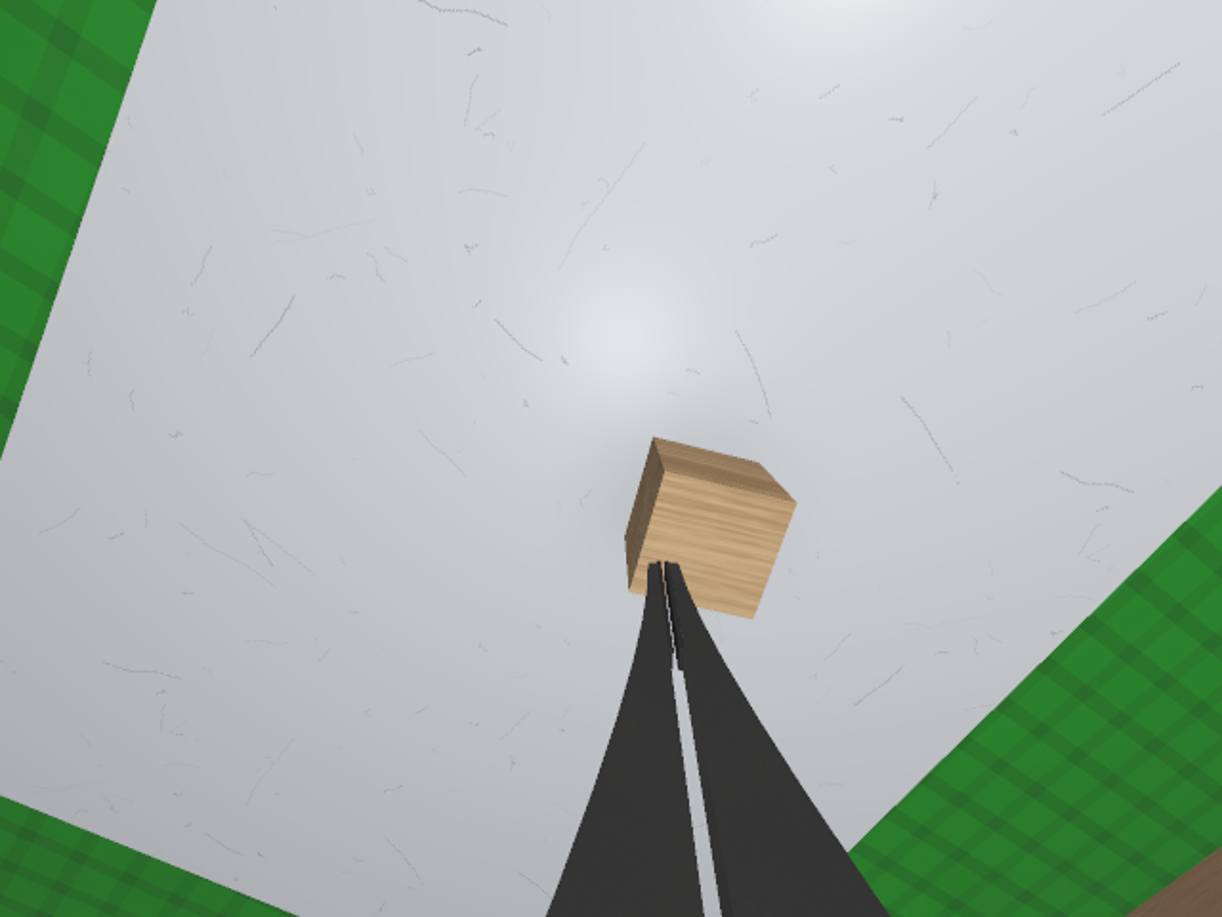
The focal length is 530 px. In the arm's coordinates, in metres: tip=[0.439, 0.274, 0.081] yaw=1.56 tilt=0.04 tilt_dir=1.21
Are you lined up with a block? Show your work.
Block: at (707, 526)
Going straight down, the gripper lands at: (641, 468)
Gap right in the picture ≈ 0.019 m
Gap up in the picture ≈ -0.006 m
Picture right, in the arm's axes = (cos(yaw), sin(yaw)) = (cos(1.56), sin(1.56)) = (0.011, 1.000)
Picture up, in the arm's axes = (-sin(yaw), cos(yaw)) = (-1.000, 0.011)
Move = gap right × picture right + gap up × picture up = 0.019 × (0.011, 1.000) + (-0.006) × (-1.000, 0.011) = (0.006, 0.019) m
New position = tip + move = (0.439, 0.274) + (0.006, 0.019) = (0.445, 0.293) m
Length of the move = √(0.006² + 0.019²) = 0.01992 m
Lined up (within 0.02 m)? 0.01992 < 0.02, so yes
